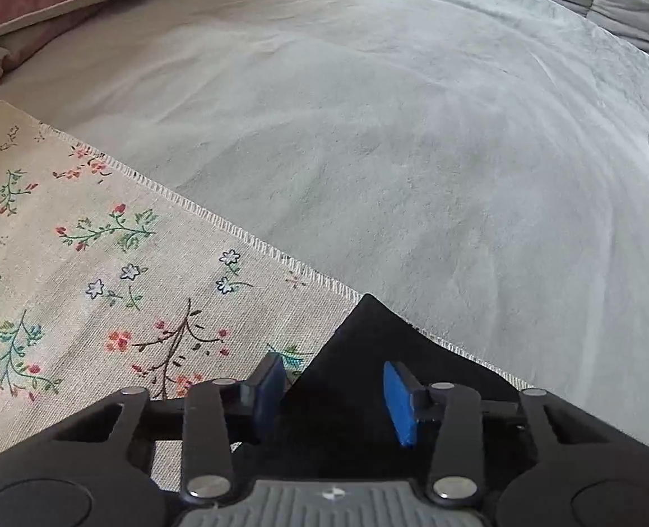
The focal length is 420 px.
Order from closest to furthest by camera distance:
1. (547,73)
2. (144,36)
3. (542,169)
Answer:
(542,169), (144,36), (547,73)

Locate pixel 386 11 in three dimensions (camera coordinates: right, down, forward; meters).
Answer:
(0.068, -0.281, 0.399)

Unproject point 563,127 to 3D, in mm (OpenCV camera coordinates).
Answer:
(208, -119, 306)

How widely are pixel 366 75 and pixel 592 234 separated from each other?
0.646 feet

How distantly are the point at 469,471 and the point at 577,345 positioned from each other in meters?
0.15

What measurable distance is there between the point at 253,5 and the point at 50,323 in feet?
1.20

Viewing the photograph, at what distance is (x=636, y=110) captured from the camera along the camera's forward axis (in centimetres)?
36.8

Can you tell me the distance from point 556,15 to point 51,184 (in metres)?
0.61

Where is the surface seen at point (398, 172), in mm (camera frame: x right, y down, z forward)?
(41, -51, 227)

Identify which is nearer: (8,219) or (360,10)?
(8,219)

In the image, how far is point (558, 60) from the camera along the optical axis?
408mm

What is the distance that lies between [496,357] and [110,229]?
7.11 inches

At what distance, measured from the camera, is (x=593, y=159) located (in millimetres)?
283

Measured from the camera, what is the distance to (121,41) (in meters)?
0.29

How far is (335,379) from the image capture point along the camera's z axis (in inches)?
5.83

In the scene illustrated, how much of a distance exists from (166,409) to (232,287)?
82 millimetres

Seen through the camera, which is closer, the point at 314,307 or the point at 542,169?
the point at 314,307

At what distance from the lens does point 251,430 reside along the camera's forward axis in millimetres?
97

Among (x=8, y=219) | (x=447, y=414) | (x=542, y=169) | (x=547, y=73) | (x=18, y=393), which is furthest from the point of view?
(x=547, y=73)

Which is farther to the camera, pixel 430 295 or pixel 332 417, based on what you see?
pixel 430 295

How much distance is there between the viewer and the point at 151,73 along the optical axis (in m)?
0.26

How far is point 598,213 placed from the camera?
0.788 ft

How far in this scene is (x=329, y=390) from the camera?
0.15 m
